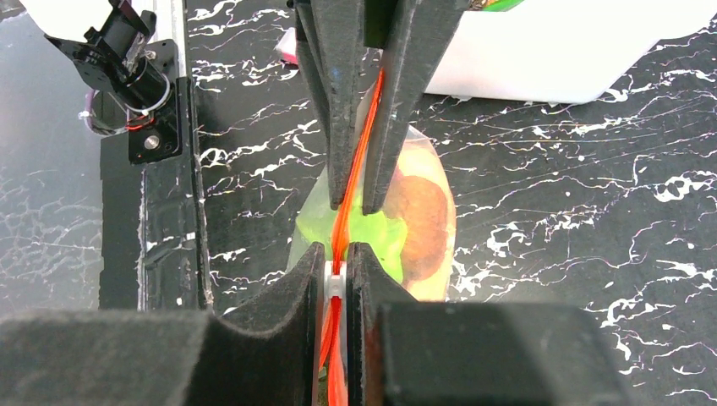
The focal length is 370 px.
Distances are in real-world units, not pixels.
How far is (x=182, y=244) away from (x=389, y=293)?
1.331ft

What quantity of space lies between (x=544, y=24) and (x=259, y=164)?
0.335 m

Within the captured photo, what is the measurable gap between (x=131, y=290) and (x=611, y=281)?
1.703 feet

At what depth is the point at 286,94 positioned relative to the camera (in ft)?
1.604

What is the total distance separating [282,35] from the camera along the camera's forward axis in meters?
0.524

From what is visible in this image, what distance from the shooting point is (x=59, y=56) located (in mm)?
561

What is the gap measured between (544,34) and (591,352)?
36.7 cm

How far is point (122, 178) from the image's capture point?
1.538ft

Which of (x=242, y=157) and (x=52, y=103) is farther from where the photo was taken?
(x=52, y=103)

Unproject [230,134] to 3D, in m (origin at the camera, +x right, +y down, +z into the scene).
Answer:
(-0.167, -0.093, 0.476)

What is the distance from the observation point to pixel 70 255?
0.441 m

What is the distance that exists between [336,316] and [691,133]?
1.638 feet

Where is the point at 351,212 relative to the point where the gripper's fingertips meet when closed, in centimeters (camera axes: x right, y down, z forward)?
(0.5, -1.5, 0.6)

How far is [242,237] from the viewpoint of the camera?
426mm

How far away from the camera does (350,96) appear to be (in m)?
0.120

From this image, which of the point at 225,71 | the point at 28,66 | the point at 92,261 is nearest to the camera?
the point at 92,261

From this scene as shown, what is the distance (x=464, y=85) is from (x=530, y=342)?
1.423 feet

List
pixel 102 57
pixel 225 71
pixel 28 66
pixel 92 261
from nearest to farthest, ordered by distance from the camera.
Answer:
pixel 102 57 → pixel 92 261 → pixel 225 71 → pixel 28 66

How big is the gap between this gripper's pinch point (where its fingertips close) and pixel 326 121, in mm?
54

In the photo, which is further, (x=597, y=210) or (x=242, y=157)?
(x=242, y=157)

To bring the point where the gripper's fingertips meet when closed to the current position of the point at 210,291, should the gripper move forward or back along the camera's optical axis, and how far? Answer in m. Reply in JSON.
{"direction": "forward", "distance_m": 0.259}

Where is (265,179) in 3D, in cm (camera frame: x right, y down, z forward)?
(-11.5, -3.3, 44.8)

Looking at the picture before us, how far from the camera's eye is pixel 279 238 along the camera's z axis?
421mm

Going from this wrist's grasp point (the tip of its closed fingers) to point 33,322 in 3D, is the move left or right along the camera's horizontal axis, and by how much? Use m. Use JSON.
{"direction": "left", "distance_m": 0.022}

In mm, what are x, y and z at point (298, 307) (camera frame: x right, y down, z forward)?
(-13, 23, 82)

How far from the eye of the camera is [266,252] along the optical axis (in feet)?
1.367

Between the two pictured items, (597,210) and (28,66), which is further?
(28,66)
